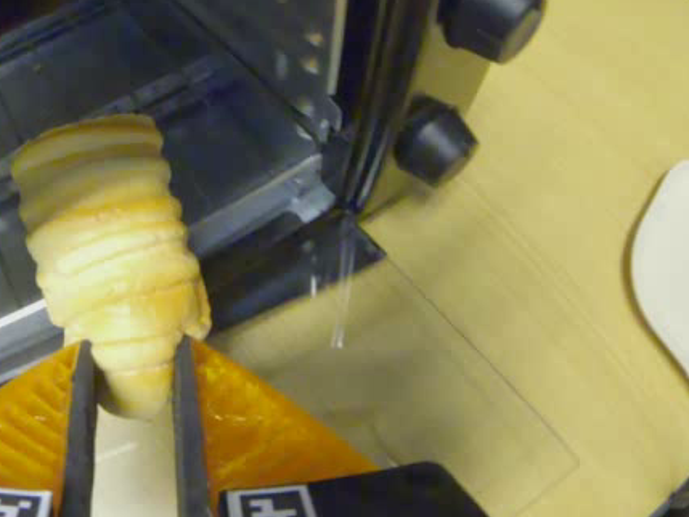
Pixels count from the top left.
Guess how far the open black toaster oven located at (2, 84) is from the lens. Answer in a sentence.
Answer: The distance from the camera to the open black toaster oven located at (2, 84) is 22.3 cm.
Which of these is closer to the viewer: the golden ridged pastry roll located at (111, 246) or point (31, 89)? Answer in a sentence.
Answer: Of the golden ridged pastry roll located at (111, 246) and point (31, 89), the lower depth value goes to the golden ridged pastry roll located at (111, 246).
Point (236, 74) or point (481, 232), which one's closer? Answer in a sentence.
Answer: Of point (481, 232) and point (236, 74), the lower depth value goes to point (236, 74).
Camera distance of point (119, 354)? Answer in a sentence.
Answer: Judging by eye, point (119, 354) is 13.0 cm from the camera.
